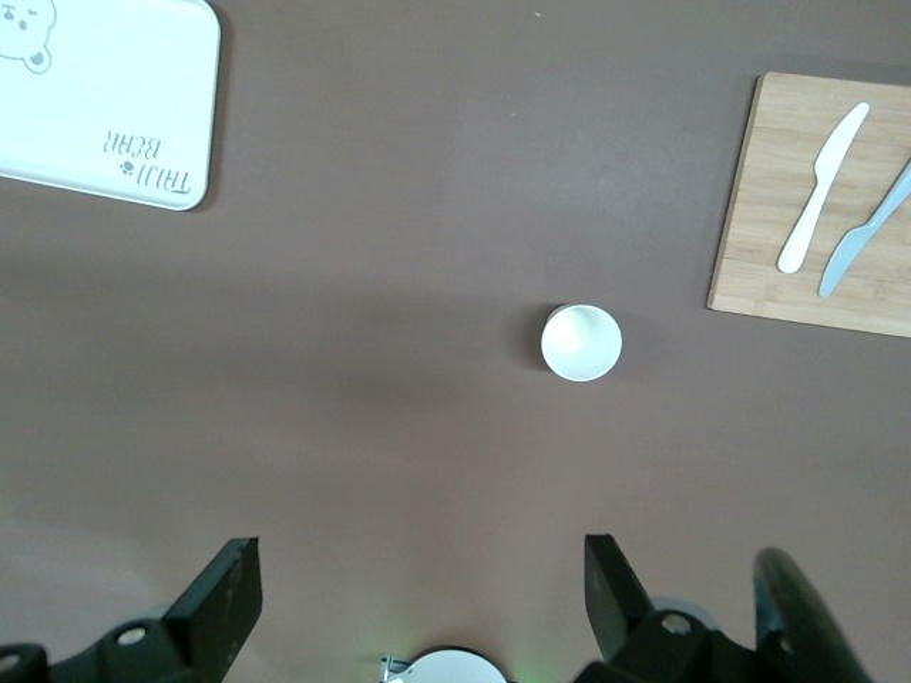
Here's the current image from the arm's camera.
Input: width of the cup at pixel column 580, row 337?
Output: Somewhere near 76 millimetres.
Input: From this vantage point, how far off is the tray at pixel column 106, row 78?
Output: Roughly 595 millimetres from the viewpoint.
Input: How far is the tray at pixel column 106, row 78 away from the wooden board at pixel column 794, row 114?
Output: approx 724 millimetres
